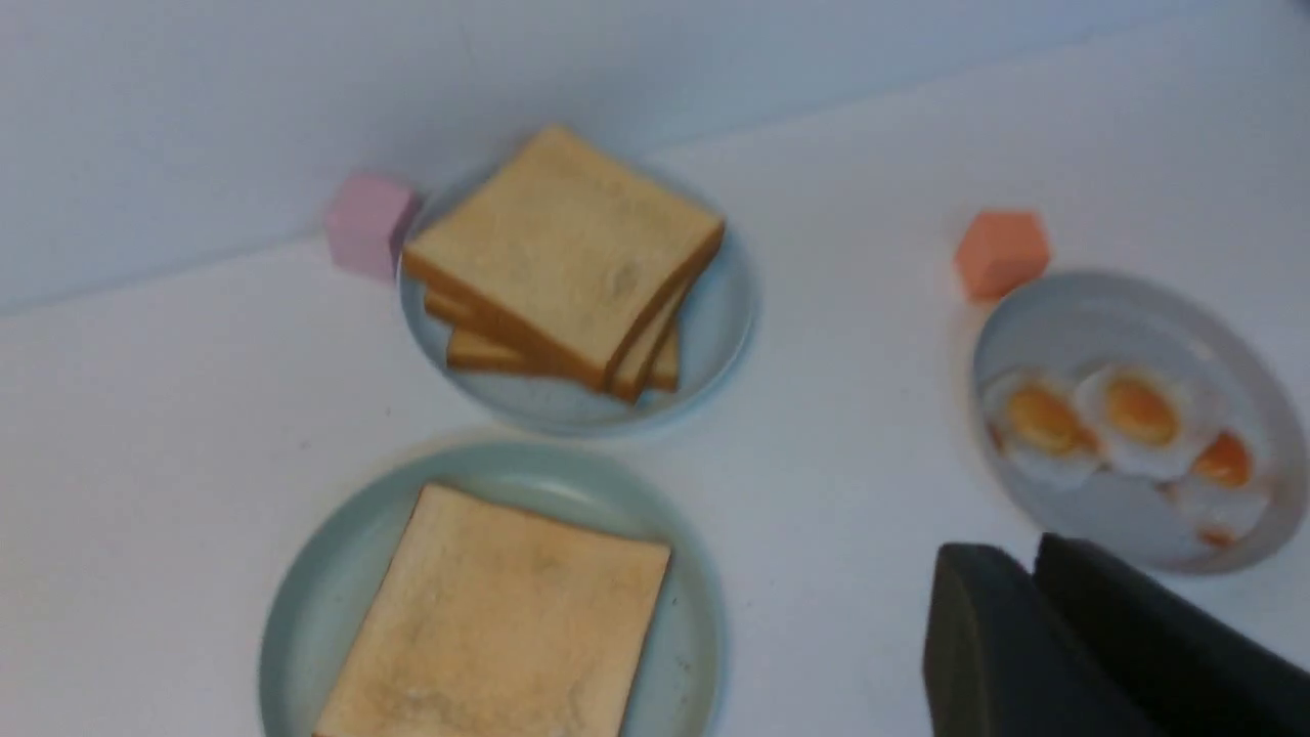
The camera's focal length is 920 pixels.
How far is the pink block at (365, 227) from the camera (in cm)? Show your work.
True span ≈ 5.2 cm
Edges: (351, 271), (383, 177)
Span in the image = √((383 - 351)² + (271 - 177)²) = 99 px
Distance from the camera = focal length · true span / span in the image = 920 · 5.2 / 99 = 48.3 cm
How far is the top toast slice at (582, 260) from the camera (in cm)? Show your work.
True span ≈ 10.9 cm
Edges: (487, 182), (651, 318)
Span in the image = √((651 - 487)² + (318 - 182)²) = 213 px
Distance from the camera = focal length · true span / span in the image = 920 · 10.9 / 213 = 47.1 cm
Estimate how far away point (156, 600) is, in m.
0.390
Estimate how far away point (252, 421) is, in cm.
44.0
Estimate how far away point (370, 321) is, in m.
0.479
